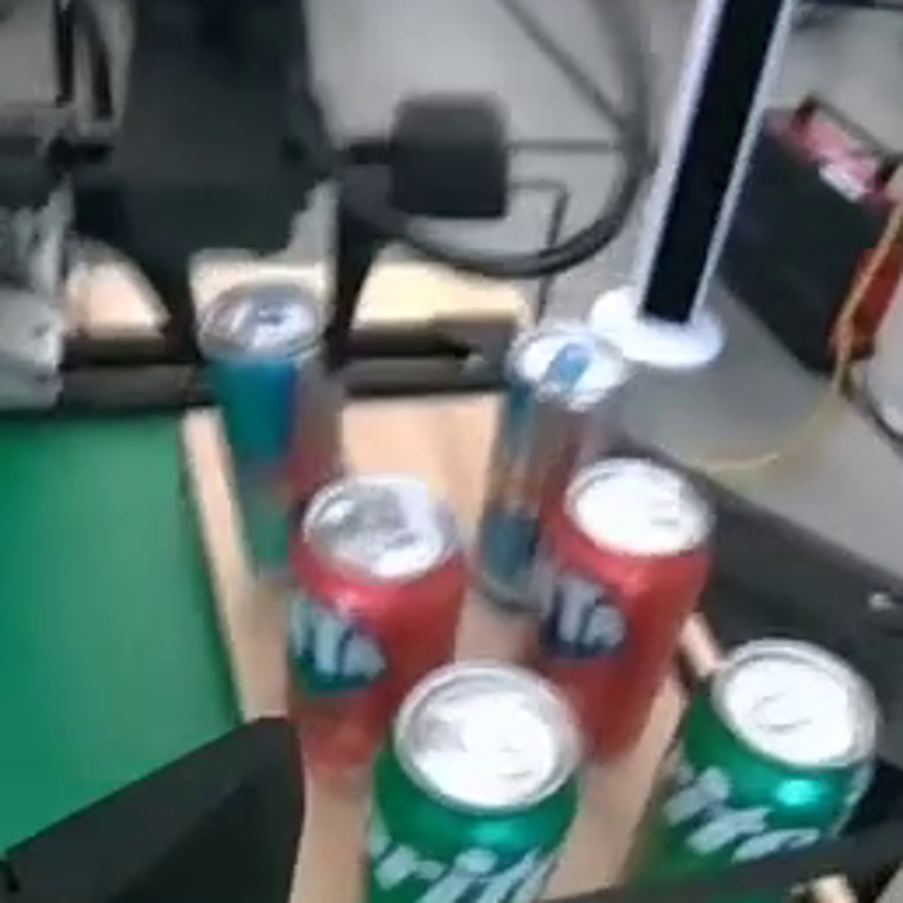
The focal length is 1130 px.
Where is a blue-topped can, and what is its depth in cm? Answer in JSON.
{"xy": [565, 365], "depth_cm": 47.3}
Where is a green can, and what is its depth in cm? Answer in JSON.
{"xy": [768, 764], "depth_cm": 35.4}
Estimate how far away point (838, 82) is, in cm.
403.9
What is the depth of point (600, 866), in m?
0.454
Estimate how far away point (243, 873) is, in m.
0.090
